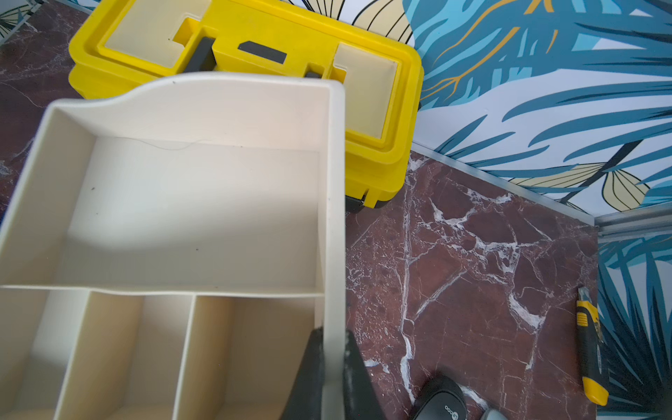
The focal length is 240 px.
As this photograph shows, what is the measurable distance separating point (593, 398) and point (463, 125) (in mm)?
435

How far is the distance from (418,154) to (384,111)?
0.756ft

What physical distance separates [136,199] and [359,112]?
197mm

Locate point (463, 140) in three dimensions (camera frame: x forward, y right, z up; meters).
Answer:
(0.429, 0.244, 0.112)

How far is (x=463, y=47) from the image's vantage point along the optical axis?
0.300 metres

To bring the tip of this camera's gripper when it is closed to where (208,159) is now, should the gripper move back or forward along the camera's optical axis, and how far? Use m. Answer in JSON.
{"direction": "forward", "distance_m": 0.057}

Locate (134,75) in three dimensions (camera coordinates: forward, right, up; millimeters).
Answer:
(224, -186, 116)

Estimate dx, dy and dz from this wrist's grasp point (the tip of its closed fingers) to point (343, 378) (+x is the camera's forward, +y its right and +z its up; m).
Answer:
(-0.024, 0.003, 0.002)

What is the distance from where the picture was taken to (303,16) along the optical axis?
25.9cm

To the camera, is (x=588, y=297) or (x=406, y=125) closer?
(x=406, y=125)

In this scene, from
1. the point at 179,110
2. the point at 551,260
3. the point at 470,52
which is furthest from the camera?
the point at 551,260

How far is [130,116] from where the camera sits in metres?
0.138

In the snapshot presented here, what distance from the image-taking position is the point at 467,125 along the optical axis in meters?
0.398

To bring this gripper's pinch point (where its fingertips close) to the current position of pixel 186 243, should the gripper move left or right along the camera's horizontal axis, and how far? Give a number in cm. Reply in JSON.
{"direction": "left", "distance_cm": 8.6}

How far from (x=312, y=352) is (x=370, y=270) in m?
0.314

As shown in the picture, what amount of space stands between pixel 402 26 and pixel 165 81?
0.300m

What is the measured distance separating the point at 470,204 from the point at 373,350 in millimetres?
292

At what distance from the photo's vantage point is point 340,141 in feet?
0.320

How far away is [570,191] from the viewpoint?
44.6cm

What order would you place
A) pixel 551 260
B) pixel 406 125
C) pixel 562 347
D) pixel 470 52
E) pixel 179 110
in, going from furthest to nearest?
pixel 551 260 → pixel 562 347 → pixel 470 52 → pixel 406 125 → pixel 179 110

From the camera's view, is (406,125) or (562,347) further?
(562,347)

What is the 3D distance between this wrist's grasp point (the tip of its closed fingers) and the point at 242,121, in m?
0.118

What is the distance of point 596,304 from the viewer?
40.8 centimetres

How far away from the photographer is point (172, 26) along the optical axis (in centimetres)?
24.4

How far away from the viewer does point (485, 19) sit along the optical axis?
0.268 metres

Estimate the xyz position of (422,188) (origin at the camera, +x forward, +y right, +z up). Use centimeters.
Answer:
(43.1, 16.9, 3.1)

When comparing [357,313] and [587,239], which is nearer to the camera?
[357,313]
